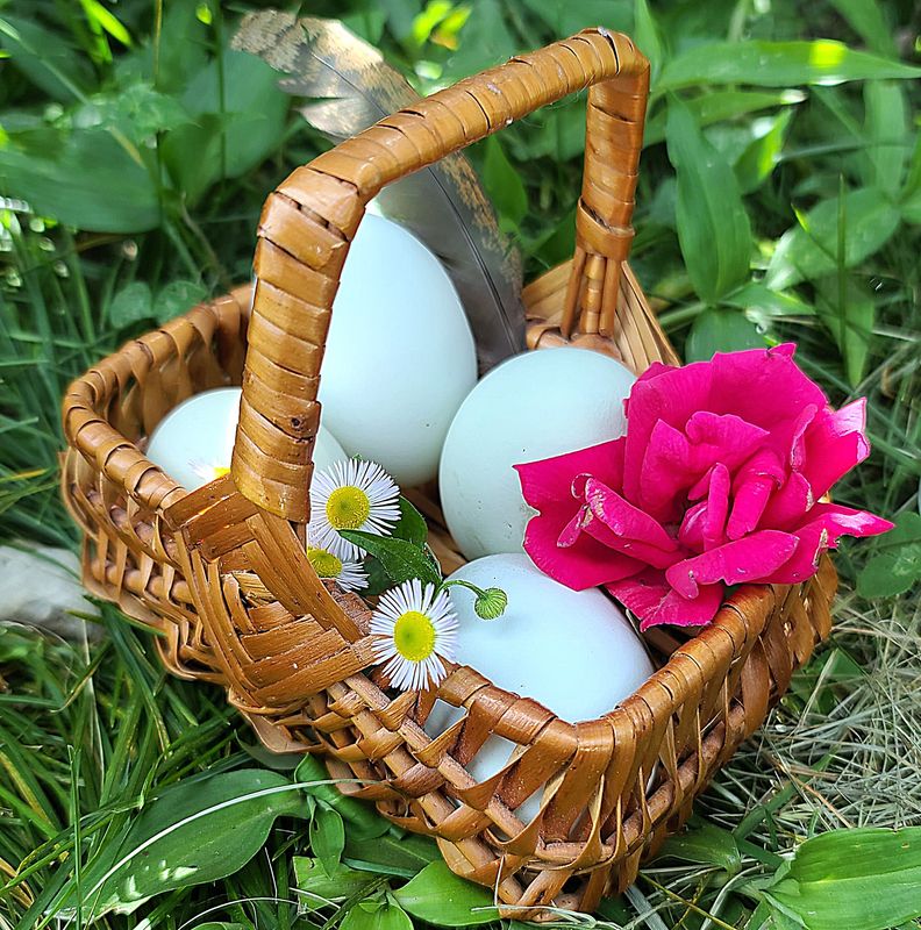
**Question:** How far is the rose petal at pixel (733, 562) from me, looking through this camera?
A. 33.0 cm B. 53.9 cm
**Answer:** A. 33.0 cm

**Question:** camera to the rose bloom distance pls
A. 33.9 cm B. 60.9 cm
**Answer:** A. 33.9 cm

**Question:** Less than 22 cm from the camera: is that where the broad green leaf at pixel (191, 838) is?
A. No B. Yes
**Answer:** A. No

**Question:** Determine whether the egg shell at pixel (394, 353) is positioned farther from the camera than the wicker basket.
A. No B. Yes
**Answer:** B. Yes

**Question:** For the spot at pixel (27, 56) and the basket handle wrapping, whose distance to the camera is larger?
A. the basket handle wrapping B. the spot at pixel (27, 56)
**Answer:** B. the spot at pixel (27, 56)

**Question:** How far off is the spot at pixel (890, 152) from whoever took this picture?
A. 47.9 cm B. 187.0 cm C. 94.6 cm
**Answer:** A. 47.9 cm

**Question:** What's the range from the camera to the spot at pixel (329, 165)?
A. 126.0 cm B. 29.3 cm C. 77.5 cm D. 47.6 cm
**Answer:** B. 29.3 cm

**Question:** What's the range from the camera to the spot at pixel (588, 520)?
A. 33.7 cm B. 17.6 cm C. 9.1 cm
**Answer:** A. 33.7 cm

